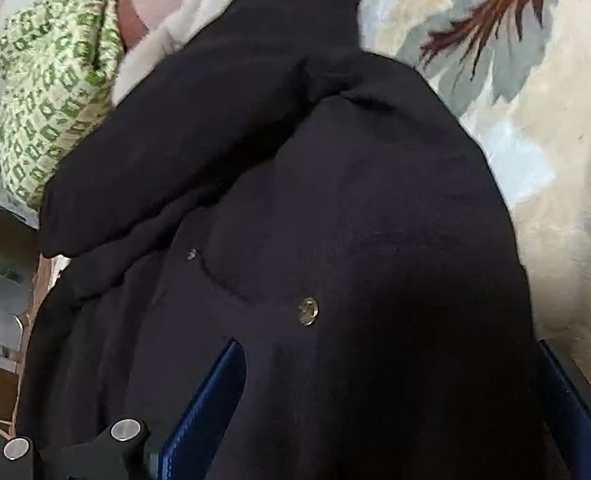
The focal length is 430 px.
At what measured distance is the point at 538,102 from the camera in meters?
0.16

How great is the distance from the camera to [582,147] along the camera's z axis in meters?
0.13

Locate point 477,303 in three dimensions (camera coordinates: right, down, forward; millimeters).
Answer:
(58, 21, 128)

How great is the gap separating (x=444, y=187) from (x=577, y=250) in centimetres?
5.7

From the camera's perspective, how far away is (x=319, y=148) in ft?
0.70

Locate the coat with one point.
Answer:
[282, 191]

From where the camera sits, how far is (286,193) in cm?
22.8

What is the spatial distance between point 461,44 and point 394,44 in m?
0.06

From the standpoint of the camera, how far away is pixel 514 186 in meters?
0.15

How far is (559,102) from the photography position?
14.8 cm

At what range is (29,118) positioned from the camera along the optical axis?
710mm

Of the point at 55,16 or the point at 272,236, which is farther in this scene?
the point at 55,16

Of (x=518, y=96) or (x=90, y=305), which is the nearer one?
(x=518, y=96)

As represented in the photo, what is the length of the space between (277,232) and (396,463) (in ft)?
0.45

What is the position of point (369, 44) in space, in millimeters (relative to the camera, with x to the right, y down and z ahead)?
(48, -140, 280)

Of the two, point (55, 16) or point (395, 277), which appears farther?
point (55, 16)

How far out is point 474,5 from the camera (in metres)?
0.21

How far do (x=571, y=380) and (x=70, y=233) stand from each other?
0.43 m
